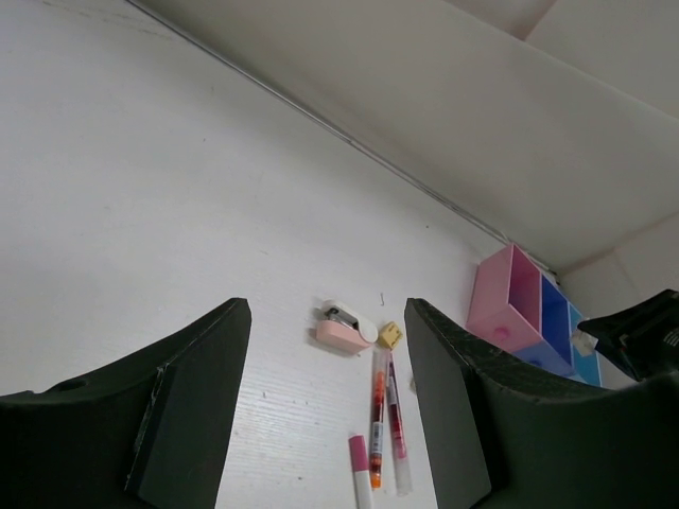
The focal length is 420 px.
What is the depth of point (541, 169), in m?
0.739
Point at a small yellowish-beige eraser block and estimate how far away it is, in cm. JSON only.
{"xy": [389, 336], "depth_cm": 47.0}
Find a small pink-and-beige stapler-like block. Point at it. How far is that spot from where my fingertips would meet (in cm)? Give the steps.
Where the fingertips would meet: at (326, 305), depth ≈ 14.9 cm
Small pink-and-beige stapler-like block: at (343, 329), depth ≈ 41.4 cm
Forward = object depth - fingertip depth = 41.4 - 14.9 = 26.5 cm
Right of the fingertips ≈ 0.7 cm
Down from the fingertips ≈ 5.2 cm
Total distance = √(forward² + right² + down²) = √(26.5² + 0.7² + 5.2²) = 27.0 cm
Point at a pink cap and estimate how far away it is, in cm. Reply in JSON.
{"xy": [357, 442], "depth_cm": 38.0}
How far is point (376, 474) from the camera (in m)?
0.375
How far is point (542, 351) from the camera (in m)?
0.578
